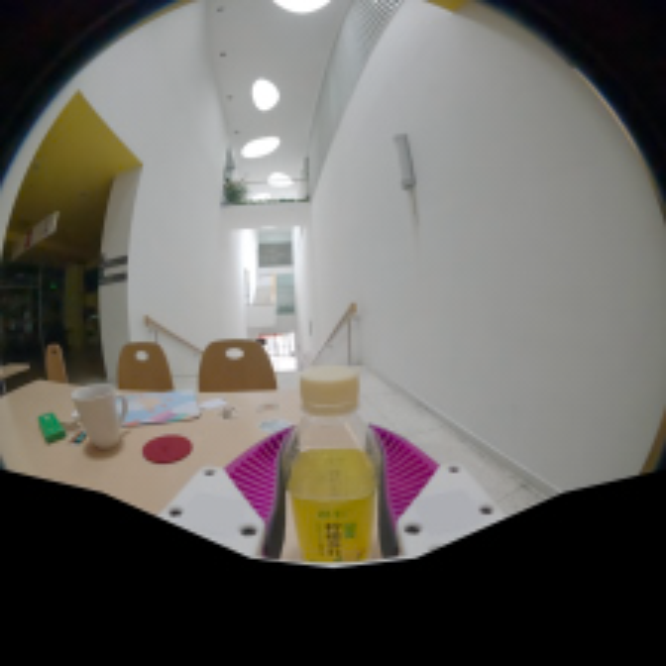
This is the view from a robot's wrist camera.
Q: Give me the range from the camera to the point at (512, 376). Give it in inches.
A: Roughly 48.9 in from the viewpoint.
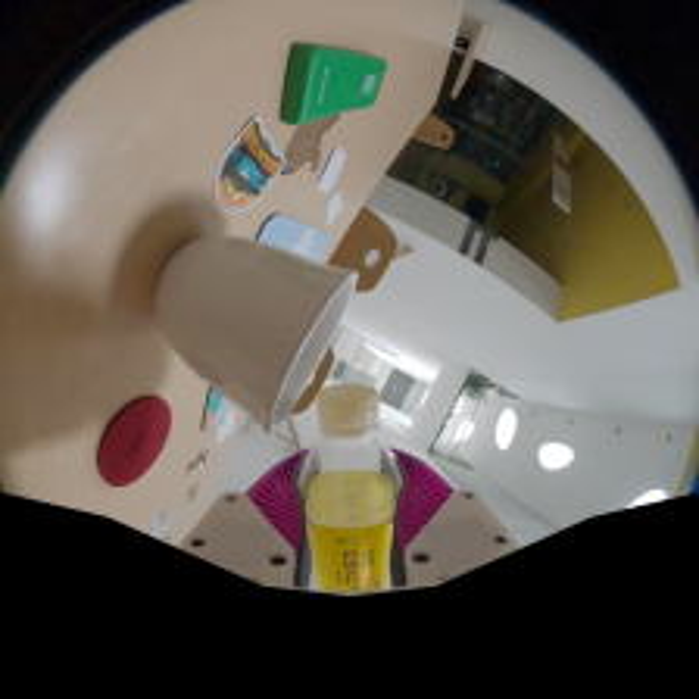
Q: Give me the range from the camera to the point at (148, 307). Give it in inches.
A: Roughly 4.9 in from the viewpoint.
